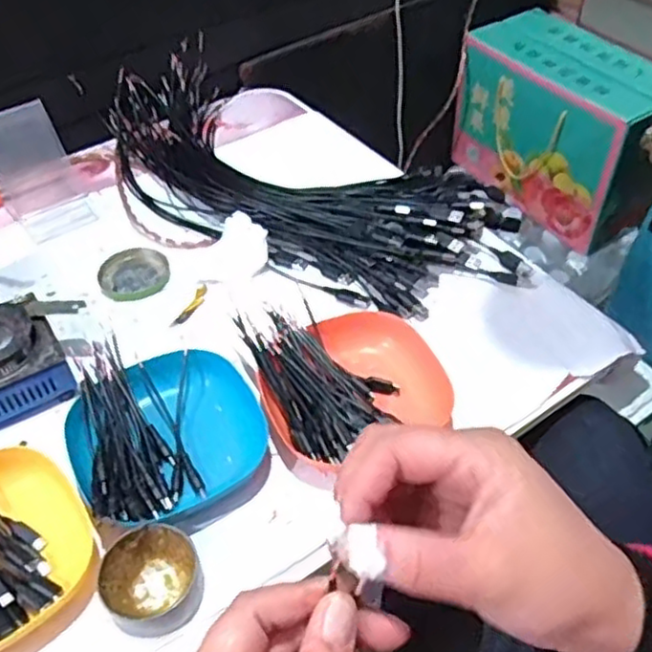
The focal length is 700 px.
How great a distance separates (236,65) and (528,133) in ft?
1.538

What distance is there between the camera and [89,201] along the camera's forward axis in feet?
2.485

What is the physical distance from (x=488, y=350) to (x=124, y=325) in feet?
1.074

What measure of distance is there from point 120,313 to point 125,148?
0.260 meters

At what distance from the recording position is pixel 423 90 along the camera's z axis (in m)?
1.094

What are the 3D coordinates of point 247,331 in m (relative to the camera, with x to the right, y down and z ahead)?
(-0.064, 0.004, 0.568)

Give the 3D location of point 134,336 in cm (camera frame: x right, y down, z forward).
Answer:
(-17.3, 0.9, 62.7)

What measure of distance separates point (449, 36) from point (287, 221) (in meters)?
0.548

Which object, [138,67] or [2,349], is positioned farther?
[138,67]

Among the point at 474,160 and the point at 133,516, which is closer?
the point at 133,516

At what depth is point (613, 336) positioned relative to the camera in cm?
59.6

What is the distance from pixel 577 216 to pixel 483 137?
215mm

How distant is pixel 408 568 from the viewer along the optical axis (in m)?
0.250

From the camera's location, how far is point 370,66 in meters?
1.021

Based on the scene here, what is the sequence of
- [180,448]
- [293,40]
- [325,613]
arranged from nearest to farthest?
[325,613], [180,448], [293,40]

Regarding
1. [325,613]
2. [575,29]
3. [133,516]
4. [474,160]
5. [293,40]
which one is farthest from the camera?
[474,160]

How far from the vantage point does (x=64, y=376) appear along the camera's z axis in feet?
1.848

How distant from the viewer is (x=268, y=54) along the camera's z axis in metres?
0.903

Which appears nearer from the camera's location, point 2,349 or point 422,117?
point 2,349

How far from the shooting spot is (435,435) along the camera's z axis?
28.0 cm

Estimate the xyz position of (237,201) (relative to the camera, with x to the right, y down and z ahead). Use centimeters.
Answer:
(-9.1, -12.9, 71.7)

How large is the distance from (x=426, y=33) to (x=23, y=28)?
56.6 centimetres

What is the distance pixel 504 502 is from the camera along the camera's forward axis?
26.8cm
